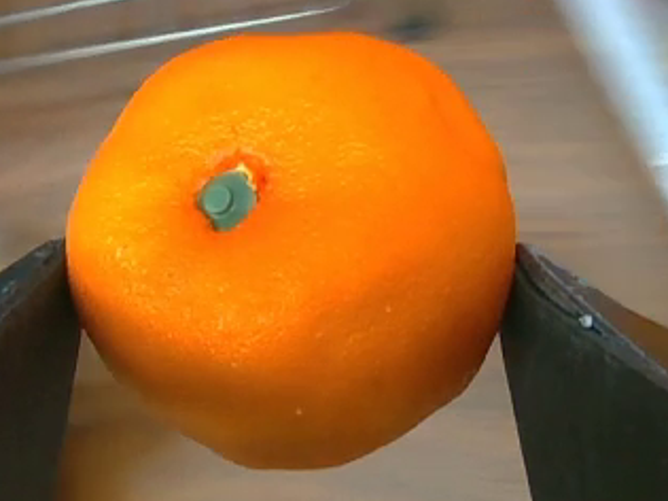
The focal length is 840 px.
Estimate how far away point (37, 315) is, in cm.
11.6
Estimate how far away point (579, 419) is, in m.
0.10
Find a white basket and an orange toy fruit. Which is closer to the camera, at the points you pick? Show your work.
White basket: pixel (622, 58), depth ≈ 28.4 cm
Orange toy fruit: pixel (293, 238), depth ≈ 11.6 cm
Comparison: 11.6 < 28.4
Closer to the camera: orange toy fruit
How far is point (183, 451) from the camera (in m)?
0.45
